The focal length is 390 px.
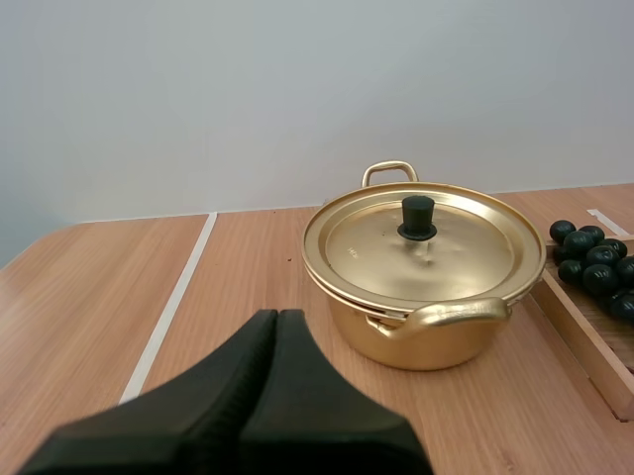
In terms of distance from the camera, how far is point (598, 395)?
0.242m

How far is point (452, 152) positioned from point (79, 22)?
422 mm

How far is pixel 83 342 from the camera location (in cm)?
31.4

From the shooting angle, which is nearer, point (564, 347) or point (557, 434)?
point (557, 434)

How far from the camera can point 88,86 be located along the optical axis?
0.414 meters

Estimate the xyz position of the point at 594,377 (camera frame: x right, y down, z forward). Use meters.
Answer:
(0.176, 0.092, 0.247)

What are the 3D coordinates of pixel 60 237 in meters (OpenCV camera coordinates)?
(-0.329, 0.001, 0.477)

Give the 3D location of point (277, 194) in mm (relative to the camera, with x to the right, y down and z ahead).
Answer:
(-58, -53, 489)

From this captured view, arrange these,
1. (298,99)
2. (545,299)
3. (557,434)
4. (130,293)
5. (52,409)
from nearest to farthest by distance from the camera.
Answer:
(557,434) → (52,409) → (545,299) → (130,293) → (298,99)

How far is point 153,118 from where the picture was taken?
1.423 ft

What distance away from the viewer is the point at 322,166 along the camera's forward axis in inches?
18.50

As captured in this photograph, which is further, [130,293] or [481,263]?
[130,293]

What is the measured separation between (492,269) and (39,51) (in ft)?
1.569

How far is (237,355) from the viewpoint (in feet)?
0.295

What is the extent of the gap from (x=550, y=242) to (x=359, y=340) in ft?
0.688

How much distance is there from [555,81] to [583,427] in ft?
1.179

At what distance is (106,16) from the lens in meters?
0.379

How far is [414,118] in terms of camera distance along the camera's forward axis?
44.0 cm

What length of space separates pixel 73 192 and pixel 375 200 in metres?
0.389

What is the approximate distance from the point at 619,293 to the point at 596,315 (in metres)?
0.027

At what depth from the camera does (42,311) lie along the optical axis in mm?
353

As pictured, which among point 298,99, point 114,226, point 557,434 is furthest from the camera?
point 114,226

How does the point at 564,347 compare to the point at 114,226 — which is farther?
the point at 114,226
